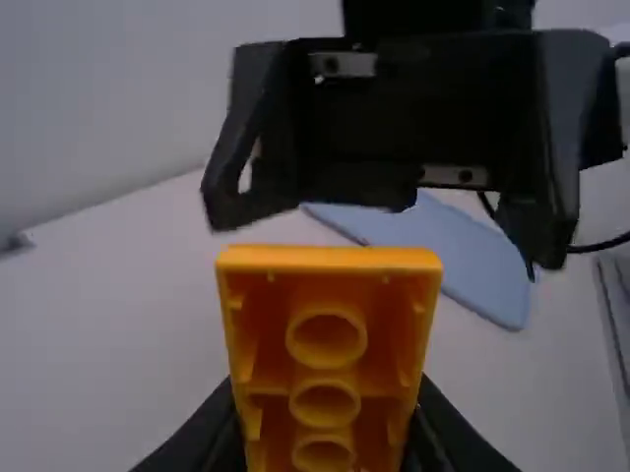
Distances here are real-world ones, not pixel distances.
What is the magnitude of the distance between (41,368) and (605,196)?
3.226 feet

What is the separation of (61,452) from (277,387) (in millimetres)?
295

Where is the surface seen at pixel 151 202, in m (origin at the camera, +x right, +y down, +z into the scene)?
(-0.234, -0.051, 0.519)

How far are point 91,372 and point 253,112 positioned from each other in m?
0.303

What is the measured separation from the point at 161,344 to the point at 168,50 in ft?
1.194

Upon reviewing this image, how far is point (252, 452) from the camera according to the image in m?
0.073

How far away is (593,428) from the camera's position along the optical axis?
0.441 m

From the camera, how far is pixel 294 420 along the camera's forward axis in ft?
0.234

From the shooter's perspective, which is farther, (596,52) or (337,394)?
(596,52)

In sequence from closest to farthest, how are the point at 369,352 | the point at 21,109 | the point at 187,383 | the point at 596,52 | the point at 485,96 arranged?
1. the point at 369,352
2. the point at 596,52
3. the point at 485,96
4. the point at 187,383
5. the point at 21,109

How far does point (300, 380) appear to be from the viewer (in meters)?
0.063

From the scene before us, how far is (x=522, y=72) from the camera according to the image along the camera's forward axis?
0.128 m

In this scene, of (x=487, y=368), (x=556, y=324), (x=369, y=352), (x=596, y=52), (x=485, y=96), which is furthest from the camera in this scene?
(x=556, y=324)

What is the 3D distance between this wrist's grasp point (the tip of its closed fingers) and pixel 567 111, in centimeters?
9.1

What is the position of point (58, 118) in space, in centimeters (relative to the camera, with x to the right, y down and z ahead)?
(-28.4, -13.0, 40.7)

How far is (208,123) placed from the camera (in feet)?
2.017

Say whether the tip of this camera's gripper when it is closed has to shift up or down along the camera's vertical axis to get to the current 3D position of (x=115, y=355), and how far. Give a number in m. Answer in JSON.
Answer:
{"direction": "down", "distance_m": 0.067}

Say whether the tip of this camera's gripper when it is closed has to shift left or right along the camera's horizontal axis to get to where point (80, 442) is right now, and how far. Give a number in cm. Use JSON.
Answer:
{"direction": "left", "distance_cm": 17.6}

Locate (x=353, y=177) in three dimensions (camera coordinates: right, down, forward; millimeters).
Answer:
(13, -26, 163)

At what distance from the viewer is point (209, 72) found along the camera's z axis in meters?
0.561

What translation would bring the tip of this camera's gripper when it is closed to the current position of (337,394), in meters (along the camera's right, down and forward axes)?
(0.002, -0.007, -0.027)

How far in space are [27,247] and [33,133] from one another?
0.119 m

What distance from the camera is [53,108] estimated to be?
0.398m

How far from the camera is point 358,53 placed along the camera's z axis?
0.147m

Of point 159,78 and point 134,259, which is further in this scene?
point 159,78

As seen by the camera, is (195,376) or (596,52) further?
(195,376)

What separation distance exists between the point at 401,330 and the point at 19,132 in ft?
1.533
